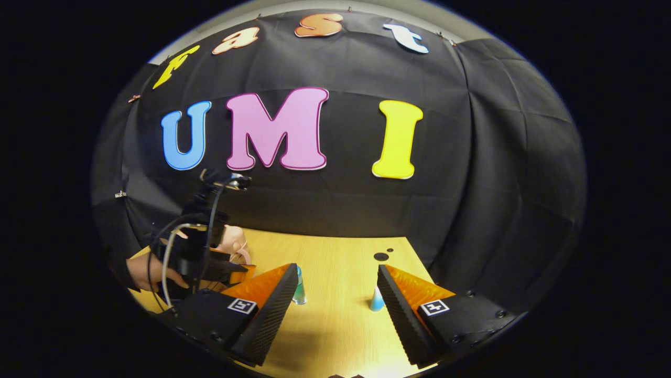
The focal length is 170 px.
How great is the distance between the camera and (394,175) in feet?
1.798

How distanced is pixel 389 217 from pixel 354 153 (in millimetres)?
304

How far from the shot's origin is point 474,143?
506 mm

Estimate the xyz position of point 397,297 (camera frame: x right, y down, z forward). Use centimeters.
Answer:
(3.8, 7.5, 8.2)

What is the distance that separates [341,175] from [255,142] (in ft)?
1.015

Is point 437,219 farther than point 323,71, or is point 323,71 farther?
point 437,219

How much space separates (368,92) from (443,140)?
33.9cm

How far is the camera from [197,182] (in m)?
0.509

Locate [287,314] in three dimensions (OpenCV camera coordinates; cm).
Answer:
(-11.6, 32.2, 28.3)

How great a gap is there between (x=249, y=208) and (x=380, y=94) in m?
0.665

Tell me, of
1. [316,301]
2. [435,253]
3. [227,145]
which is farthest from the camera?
[435,253]

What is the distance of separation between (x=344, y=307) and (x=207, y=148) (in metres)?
0.714

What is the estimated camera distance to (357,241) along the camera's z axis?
64.1cm

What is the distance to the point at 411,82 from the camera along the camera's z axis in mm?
435

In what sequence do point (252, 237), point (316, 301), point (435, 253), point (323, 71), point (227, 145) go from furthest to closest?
point (435, 253) → point (252, 237) → point (227, 145) → point (323, 71) → point (316, 301)

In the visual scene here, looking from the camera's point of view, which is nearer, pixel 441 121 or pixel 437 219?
pixel 441 121

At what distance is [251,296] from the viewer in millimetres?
78

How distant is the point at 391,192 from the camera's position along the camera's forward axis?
57.4 cm

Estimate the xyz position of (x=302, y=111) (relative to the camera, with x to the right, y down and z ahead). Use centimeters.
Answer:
(-10.3, -28.3, 44.9)

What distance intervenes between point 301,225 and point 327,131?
1.319ft

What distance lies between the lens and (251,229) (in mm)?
664

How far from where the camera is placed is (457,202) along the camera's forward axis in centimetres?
60.4

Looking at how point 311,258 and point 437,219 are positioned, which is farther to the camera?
point 437,219
